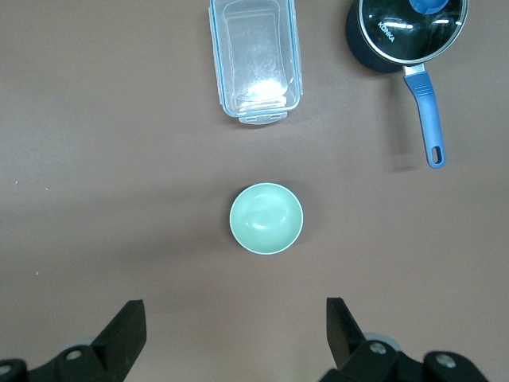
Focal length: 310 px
Does the end effector need a leftward or rightward shift to align with the green bowl seen at (267,218)? Answer: My answer: right.
Is the green bowl seen at (267,218) beyond where the jaws end up after a 30 centimetres advance along their pointing direction? Yes or no? Answer: Yes
